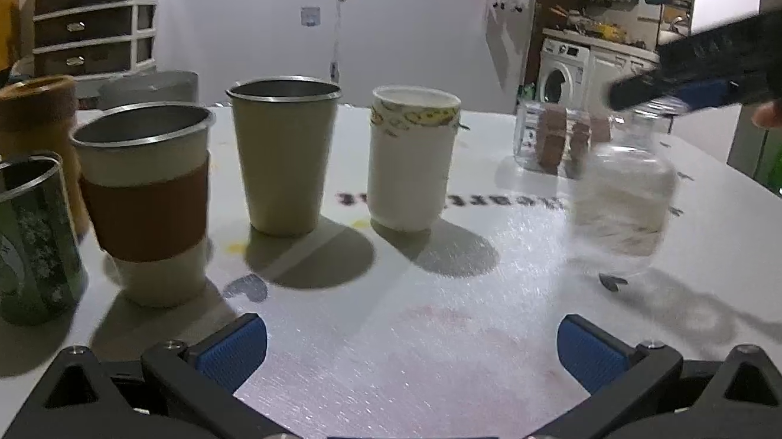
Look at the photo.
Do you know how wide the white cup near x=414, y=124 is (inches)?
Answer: 2.2 in
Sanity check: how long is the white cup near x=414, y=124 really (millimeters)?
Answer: 108 mm
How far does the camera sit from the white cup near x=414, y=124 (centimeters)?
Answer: 27.8 cm
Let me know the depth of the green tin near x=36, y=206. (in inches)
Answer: 6.6 in
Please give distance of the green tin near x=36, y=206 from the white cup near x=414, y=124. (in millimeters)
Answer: 232 mm
